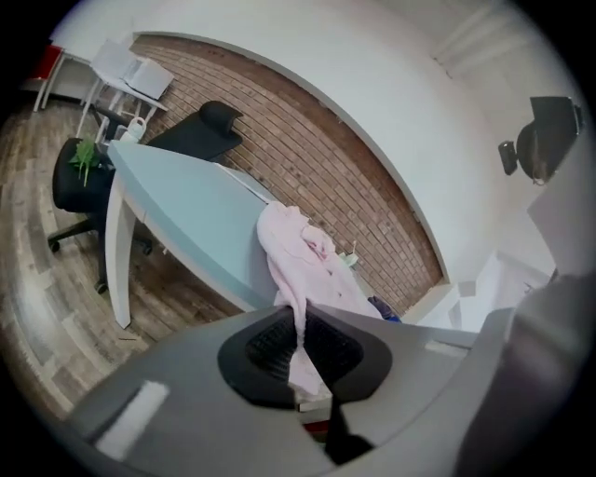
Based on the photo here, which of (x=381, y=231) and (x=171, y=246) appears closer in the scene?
(x=171, y=246)

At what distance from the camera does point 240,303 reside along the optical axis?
15.3 cm

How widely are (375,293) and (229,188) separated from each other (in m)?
1.391

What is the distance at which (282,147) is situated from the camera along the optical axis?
2.626 ft

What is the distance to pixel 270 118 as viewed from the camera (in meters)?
0.738

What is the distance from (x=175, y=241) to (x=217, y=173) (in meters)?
0.342

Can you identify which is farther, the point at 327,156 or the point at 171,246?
the point at 327,156

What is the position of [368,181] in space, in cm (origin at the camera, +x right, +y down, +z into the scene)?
(49.0, -38.5, 86.8)

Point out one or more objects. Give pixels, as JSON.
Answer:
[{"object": "pink robe", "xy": [299, 251]}]

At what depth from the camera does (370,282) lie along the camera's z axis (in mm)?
1121

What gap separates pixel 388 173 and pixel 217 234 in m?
1.110

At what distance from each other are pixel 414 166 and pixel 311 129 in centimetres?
71.8

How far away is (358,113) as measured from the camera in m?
0.615

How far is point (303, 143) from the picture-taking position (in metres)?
0.793

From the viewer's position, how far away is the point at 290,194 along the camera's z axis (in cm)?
89.1

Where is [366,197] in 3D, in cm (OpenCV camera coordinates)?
(48.4, -27.3, 90.3)

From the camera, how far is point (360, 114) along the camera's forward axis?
24.25 inches
